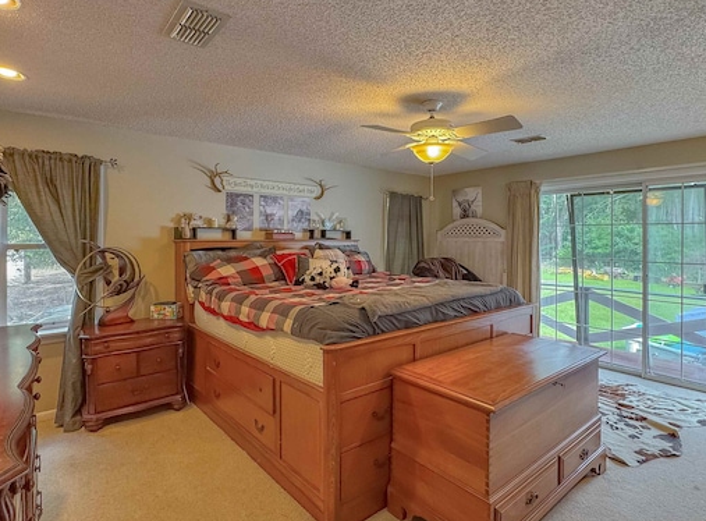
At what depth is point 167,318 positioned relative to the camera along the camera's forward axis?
3498mm

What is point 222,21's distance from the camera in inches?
69.0

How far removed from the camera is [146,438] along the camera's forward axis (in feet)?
9.38

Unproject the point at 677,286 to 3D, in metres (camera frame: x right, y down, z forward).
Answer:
(3.28, 0.26, 3.97)

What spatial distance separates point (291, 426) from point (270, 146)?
2.89 meters

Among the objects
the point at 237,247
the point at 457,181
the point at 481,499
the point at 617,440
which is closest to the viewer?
the point at 481,499

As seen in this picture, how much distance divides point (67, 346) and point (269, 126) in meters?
2.36

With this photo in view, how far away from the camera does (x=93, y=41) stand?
194 cm

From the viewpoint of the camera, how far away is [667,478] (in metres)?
2.35

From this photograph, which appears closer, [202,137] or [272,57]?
[272,57]

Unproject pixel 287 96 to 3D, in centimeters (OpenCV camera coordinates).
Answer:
(-45, -112, 269)

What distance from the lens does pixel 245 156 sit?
4.17 metres

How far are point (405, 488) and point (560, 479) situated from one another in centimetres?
83

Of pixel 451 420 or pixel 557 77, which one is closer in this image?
pixel 451 420

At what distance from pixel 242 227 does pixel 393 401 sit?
2.72 meters

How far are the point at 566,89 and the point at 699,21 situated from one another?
82 centimetres

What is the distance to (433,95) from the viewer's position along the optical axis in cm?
261

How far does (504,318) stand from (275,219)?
8.72 feet

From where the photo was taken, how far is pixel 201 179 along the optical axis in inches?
153

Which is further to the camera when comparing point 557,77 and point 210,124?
point 210,124

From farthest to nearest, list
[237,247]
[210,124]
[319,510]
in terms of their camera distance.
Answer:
[237,247], [210,124], [319,510]

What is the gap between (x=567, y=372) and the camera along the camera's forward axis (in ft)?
6.85

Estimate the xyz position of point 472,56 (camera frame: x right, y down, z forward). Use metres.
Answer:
(0.63, -1.08, 2.07)
